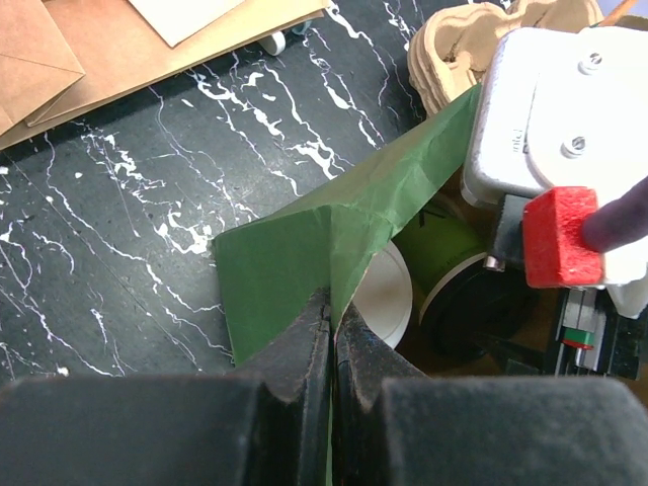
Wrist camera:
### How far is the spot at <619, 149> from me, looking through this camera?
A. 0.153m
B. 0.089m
B. 0.089m

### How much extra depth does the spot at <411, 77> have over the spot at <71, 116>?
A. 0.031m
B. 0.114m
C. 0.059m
B. 0.114m

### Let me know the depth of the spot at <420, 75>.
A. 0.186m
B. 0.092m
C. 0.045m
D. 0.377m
D. 0.377m

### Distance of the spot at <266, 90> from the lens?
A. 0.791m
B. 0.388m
B. 0.388m

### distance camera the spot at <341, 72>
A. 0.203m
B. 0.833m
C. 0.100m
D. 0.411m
D. 0.411m

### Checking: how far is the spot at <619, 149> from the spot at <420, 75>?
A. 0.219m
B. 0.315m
B. 0.315m

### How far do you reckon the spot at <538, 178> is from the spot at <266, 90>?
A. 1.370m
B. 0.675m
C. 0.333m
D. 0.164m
C. 0.333m

